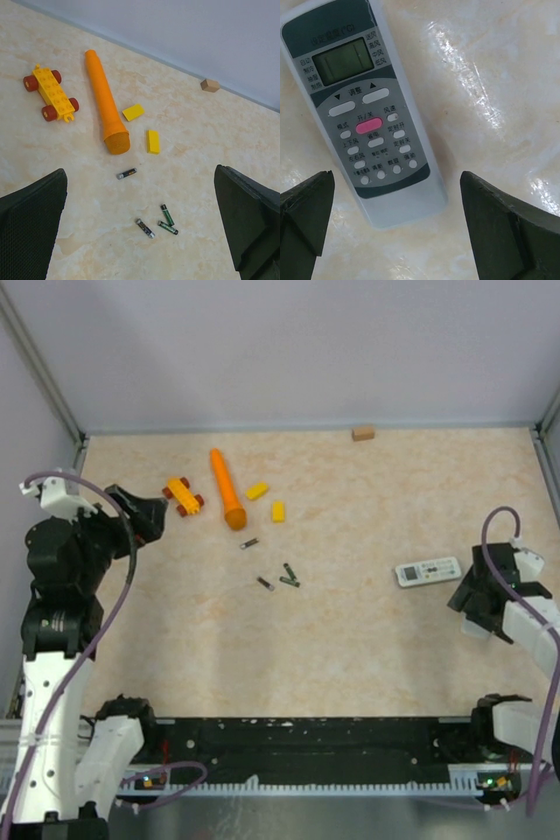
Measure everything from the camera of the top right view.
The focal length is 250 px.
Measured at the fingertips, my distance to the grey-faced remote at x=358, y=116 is 4.2 centimetres.
